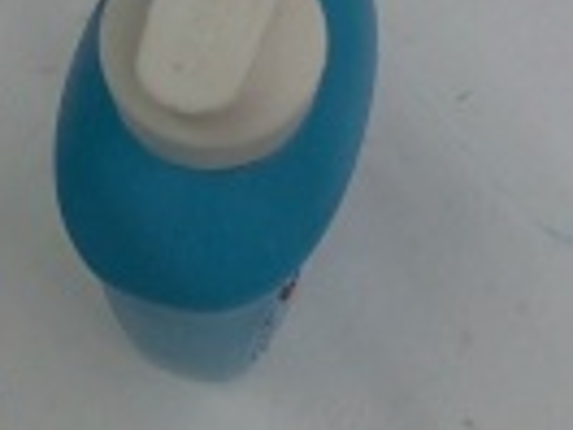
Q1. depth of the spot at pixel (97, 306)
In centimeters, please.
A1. 31.2 centimeters from the camera.

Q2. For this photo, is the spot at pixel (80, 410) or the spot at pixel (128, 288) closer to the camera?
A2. Looks like the spot at pixel (128, 288).

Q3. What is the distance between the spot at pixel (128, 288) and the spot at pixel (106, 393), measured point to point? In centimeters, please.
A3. Close to 15.6 centimeters.

